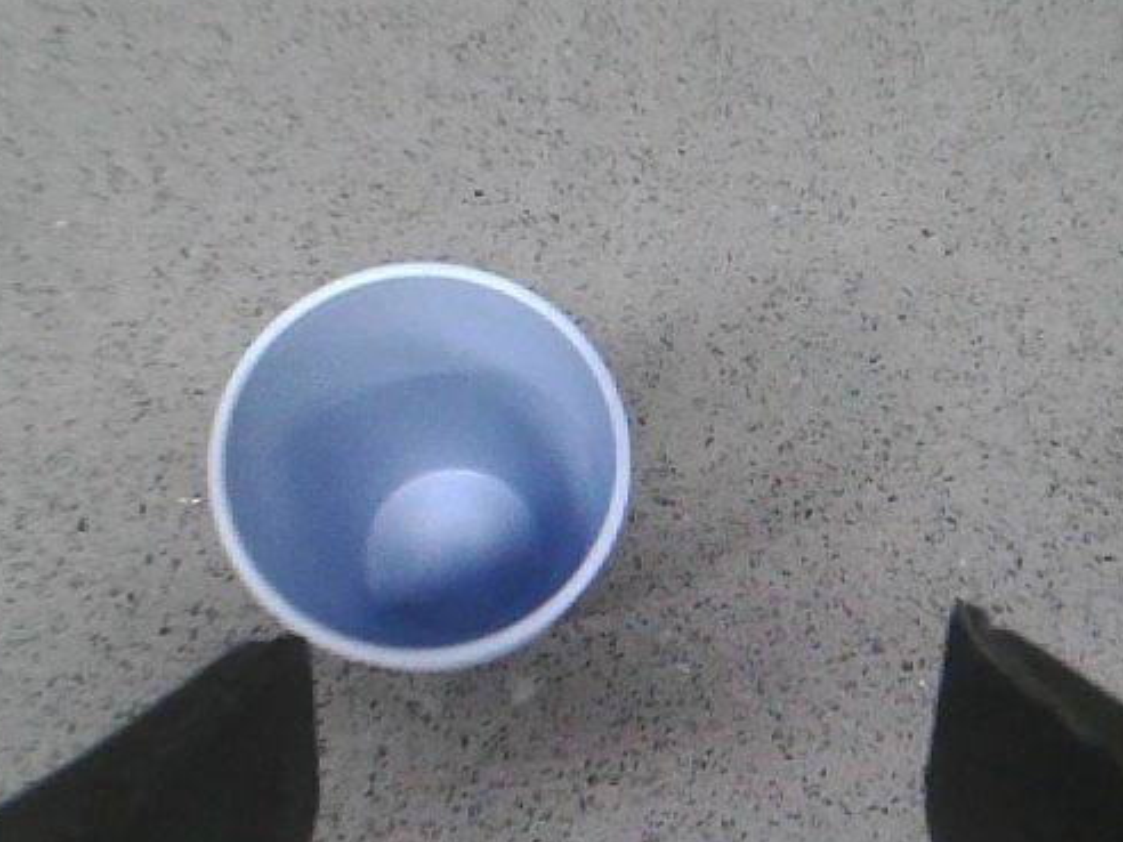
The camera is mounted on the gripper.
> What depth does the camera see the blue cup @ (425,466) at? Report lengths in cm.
Estimated at 31.1 cm.
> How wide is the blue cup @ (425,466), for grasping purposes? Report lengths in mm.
It measures about 78 mm.
